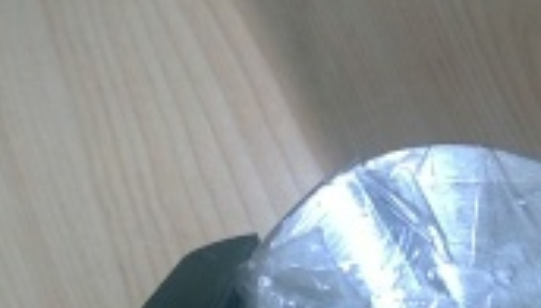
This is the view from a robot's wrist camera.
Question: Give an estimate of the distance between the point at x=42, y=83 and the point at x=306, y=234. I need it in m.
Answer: Close to 0.320 m.

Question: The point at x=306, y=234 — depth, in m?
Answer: The camera is 0.098 m from the point at x=306, y=234.

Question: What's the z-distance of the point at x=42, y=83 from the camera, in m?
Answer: 0.390 m, roughly.

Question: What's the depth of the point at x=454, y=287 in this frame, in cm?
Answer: Roughly 8.7 cm.

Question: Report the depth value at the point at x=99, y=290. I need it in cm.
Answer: 30.6 cm or so.

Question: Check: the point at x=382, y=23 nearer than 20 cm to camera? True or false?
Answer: False

